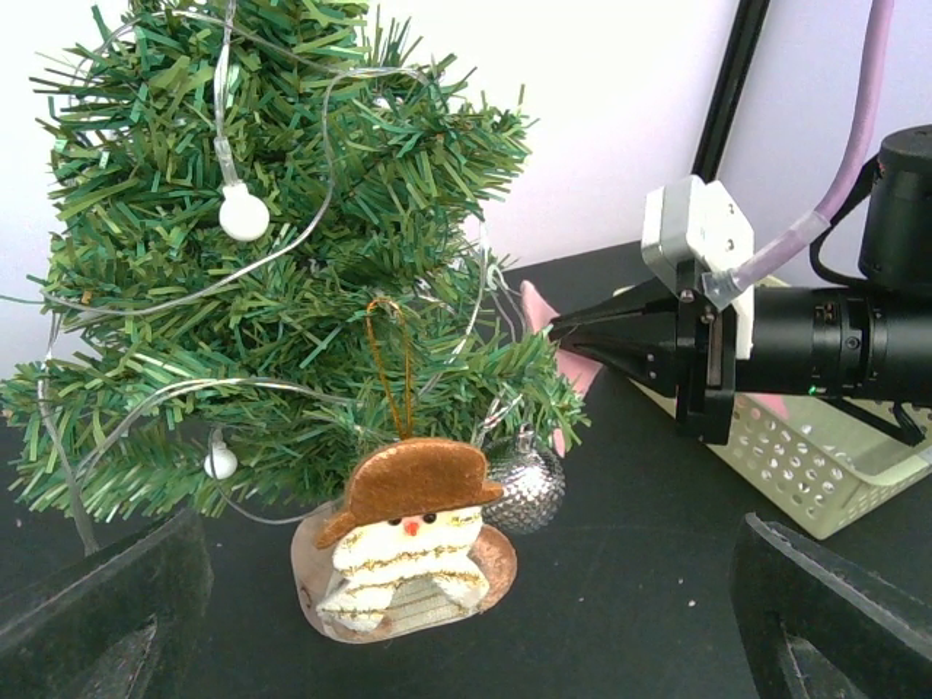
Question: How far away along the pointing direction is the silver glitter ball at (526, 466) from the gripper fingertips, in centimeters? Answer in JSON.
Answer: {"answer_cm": 14.3}

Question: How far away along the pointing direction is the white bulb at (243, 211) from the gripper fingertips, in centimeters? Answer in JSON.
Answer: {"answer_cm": 11.0}

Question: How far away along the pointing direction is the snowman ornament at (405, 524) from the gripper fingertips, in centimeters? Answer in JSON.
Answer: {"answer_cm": 7.8}

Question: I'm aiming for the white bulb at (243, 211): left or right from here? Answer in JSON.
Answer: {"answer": "left"}

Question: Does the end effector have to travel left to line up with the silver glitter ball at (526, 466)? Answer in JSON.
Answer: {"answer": false}

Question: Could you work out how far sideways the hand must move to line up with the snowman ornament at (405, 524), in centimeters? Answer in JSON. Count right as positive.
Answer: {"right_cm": -2.3}

